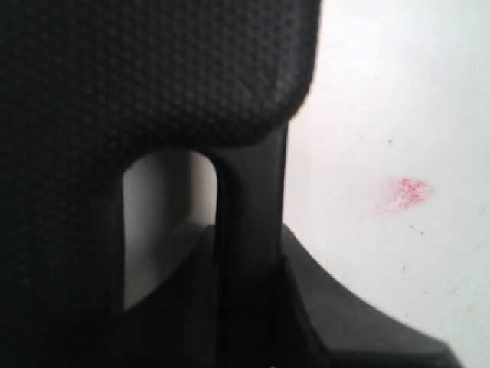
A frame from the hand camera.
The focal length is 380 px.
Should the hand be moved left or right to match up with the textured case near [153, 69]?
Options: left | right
left
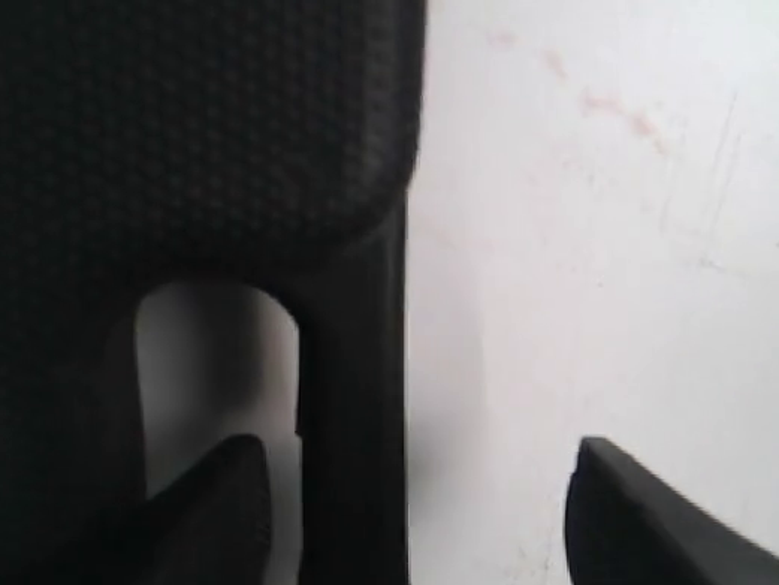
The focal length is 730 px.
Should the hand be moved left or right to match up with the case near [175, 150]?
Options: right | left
left
